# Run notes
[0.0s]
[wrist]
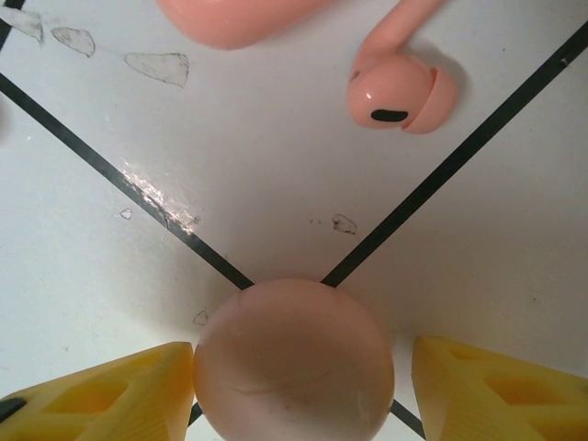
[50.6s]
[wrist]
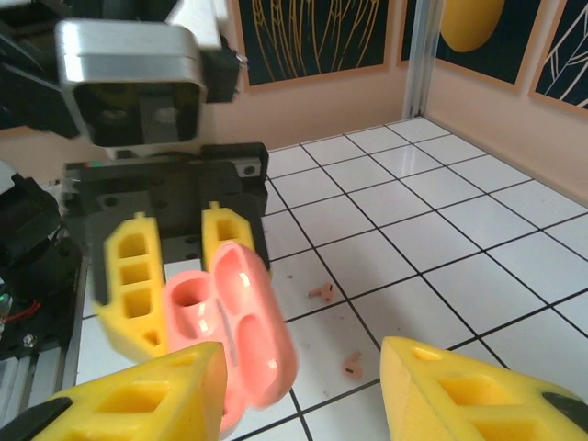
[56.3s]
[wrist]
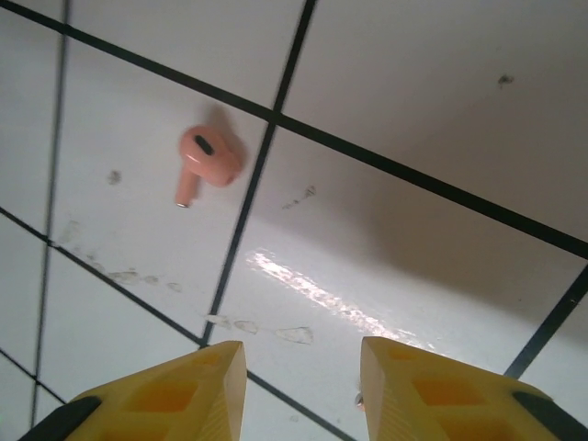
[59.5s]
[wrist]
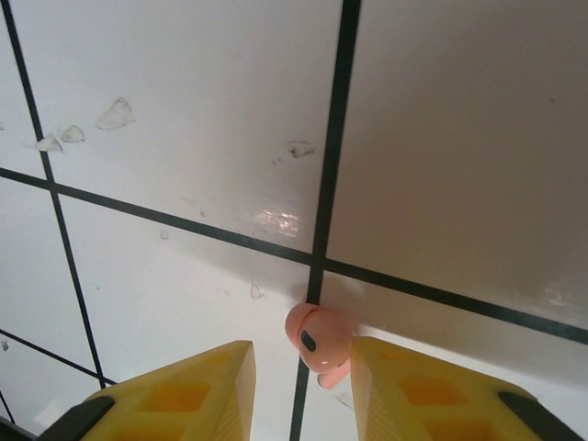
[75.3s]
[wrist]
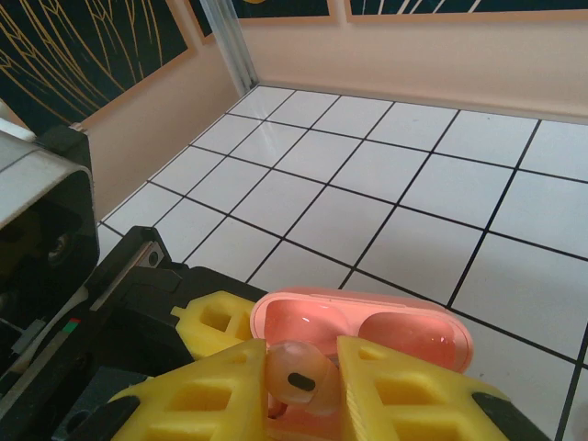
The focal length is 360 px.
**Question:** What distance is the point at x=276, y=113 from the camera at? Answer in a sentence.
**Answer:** The depth is 0.65 meters.

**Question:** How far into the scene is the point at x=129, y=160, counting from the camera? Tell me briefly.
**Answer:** Close to 0.65 meters.

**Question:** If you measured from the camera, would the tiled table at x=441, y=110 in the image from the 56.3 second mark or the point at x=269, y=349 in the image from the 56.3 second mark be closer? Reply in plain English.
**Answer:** Should be the tiled table at x=441, y=110 in the image from the 56.3 second mark.

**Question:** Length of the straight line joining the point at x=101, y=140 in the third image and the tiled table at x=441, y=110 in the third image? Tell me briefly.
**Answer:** Roughly 0.13 meters in a straight line.

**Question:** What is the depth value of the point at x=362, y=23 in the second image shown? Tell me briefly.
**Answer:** Approximately 0.74 meters.

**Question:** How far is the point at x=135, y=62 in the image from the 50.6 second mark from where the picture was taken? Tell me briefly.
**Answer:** Around 0.11 meters.

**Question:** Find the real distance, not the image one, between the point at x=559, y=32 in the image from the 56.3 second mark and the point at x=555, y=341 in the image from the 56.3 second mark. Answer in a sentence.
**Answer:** I get 0.08 meters.

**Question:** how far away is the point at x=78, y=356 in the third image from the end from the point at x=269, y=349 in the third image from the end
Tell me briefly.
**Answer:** ~0.12 meters

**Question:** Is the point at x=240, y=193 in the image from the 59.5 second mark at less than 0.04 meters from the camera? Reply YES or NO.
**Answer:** NO

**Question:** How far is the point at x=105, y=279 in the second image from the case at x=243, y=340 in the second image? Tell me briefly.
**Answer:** About 0.06 meters, straight-line.

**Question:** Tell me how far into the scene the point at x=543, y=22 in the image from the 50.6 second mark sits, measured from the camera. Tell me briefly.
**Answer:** About 0.57 meters from the camera.

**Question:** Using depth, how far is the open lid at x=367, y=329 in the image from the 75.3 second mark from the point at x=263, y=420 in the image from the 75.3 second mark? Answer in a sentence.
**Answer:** The distance is about 0.04 meters.

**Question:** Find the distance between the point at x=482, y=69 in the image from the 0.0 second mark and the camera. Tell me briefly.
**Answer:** Depth: 0.08 meters.

